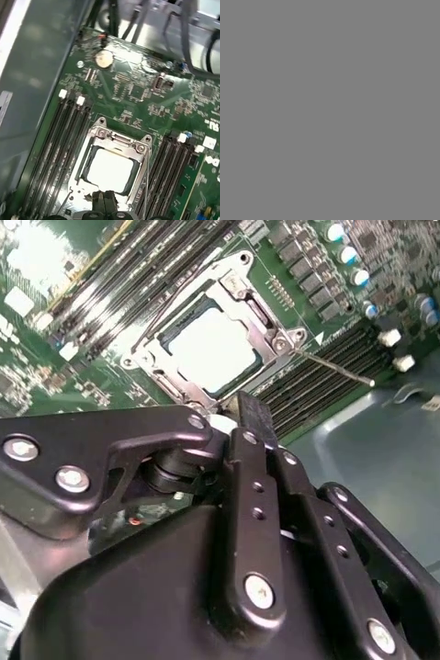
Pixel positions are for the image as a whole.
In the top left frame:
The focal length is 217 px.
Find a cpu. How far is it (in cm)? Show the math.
Position in the image: (110, 169)
Endpoints: (90, 165), (128, 179)
Size in the image = √((128 − 90)² + (179 − 165)²) = 40 px
Physical size ≈ 4.4 cm
Distance = focal length × physical size / size in the image = 217 × 4.4 / 40 = 23.9 cm
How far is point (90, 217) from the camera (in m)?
0.105
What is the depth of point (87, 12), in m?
0.261
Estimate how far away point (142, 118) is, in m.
0.245
